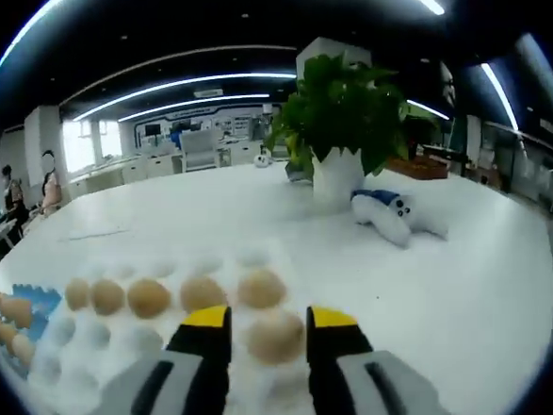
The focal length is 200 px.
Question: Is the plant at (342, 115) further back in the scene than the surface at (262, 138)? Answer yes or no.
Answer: No

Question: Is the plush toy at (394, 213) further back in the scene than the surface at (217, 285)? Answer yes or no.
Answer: Yes

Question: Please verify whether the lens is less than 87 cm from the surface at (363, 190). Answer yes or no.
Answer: Yes

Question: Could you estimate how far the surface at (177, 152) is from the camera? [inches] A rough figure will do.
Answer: The estimated depth of the surface at (177, 152) from the camera is 93 in.

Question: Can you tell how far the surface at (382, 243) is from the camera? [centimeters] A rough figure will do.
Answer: Relative to the camera, the surface at (382, 243) sits at a depth of 27 cm.

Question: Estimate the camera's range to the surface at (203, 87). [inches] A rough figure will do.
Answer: The camera is separated from the surface at (203, 87) by 190 in.

